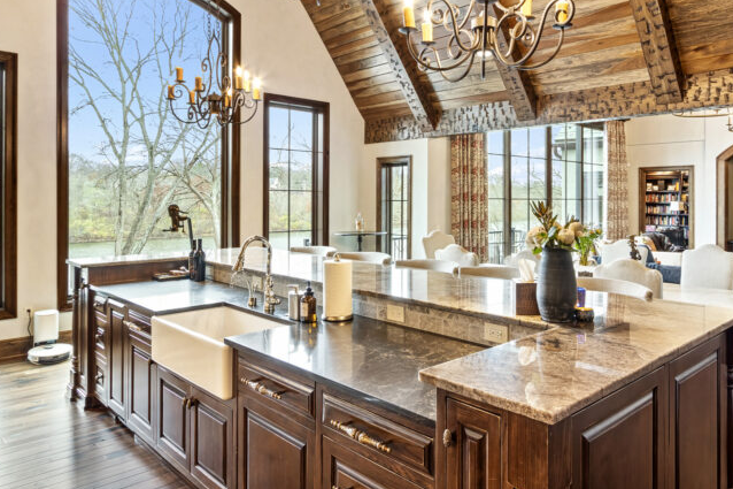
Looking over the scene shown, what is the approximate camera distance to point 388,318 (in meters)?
2.58

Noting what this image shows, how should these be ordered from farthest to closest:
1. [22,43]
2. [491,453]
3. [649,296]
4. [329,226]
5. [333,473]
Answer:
[329,226]
[22,43]
[649,296]
[333,473]
[491,453]

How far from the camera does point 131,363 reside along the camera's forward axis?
328 centimetres

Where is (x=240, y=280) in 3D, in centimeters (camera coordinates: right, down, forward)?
(-79, 21, 368)

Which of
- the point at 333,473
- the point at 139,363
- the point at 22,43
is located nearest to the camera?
the point at 333,473

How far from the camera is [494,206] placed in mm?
8247

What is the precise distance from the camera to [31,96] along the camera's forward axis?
16.9 ft

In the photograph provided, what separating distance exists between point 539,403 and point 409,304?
125 centimetres

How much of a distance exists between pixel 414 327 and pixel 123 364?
189 centimetres

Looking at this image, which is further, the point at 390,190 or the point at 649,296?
the point at 390,190

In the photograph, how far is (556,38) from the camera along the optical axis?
4.95m

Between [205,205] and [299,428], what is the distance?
4.87 m

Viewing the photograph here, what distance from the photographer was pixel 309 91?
7.04 metres

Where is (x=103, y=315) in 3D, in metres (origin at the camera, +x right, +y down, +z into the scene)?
(-1.64, 0.43, 3.70)

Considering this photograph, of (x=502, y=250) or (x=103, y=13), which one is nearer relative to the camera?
(x=103, y=13)

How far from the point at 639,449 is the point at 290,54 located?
6.29m

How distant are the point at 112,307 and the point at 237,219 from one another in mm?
2999

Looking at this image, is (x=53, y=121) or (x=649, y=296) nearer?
(x=649, y=296)

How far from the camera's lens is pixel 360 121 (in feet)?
25.4

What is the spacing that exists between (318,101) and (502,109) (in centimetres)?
250

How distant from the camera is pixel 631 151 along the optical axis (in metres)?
10.2

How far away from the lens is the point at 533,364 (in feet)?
4.95

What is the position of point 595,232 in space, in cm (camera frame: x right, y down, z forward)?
(99, -5, 224)
